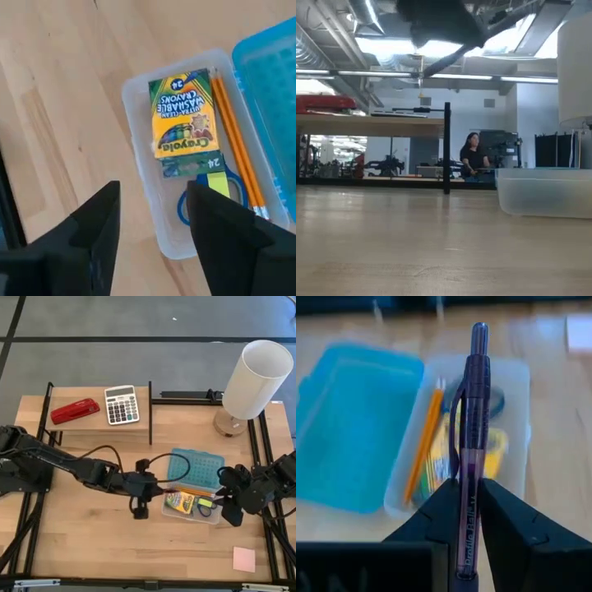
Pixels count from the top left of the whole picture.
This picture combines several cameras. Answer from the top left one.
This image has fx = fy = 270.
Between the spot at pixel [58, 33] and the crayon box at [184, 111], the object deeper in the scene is the spot at pixel [58, 33].
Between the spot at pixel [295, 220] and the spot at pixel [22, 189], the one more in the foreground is the spot at pixel [295, 220].
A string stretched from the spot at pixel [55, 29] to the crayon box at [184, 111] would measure 26.4 centimetres.
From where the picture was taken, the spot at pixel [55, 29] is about 41.4 centimetres away.
